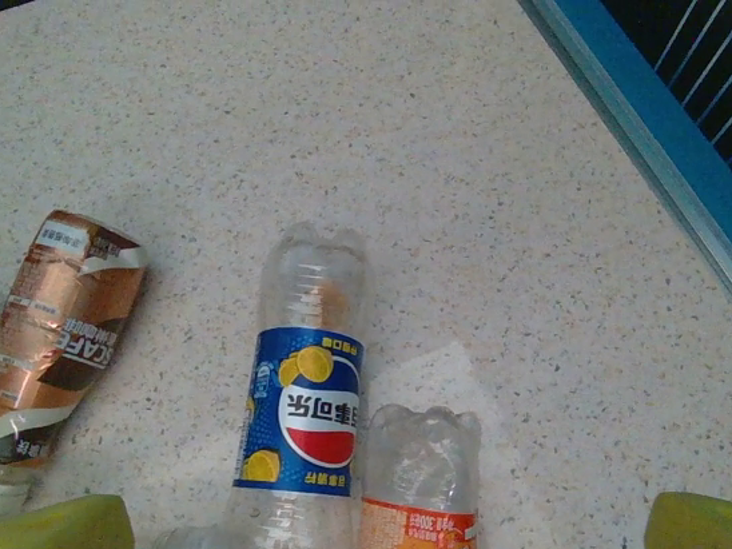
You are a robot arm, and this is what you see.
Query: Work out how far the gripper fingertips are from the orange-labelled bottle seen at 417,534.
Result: 0.143 m
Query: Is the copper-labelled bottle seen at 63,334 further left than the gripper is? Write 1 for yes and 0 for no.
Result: 1
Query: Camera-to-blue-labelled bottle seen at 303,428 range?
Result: 0.240 m
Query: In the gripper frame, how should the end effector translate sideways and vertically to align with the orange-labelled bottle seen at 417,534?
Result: 0.015 m right; 0.108 m down
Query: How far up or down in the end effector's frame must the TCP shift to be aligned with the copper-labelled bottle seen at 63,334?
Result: 0.053 m down
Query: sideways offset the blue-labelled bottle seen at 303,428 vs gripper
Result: 0.036 m left
